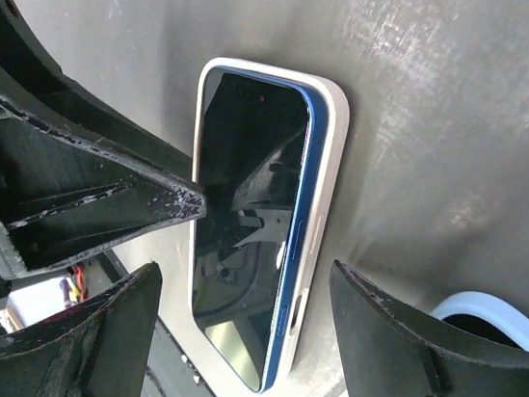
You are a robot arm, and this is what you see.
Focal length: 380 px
the phone at (271, 124) left-right offset: right 10mm
tool tip to the phone at (271, 124) along axis: 37mm
